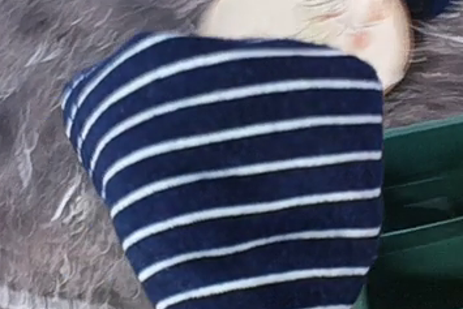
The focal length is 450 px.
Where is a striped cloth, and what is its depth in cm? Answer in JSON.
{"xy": [228, 154], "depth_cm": 7.3}
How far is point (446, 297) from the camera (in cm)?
28.6
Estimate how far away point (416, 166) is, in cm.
32.0
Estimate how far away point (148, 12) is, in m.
0.503
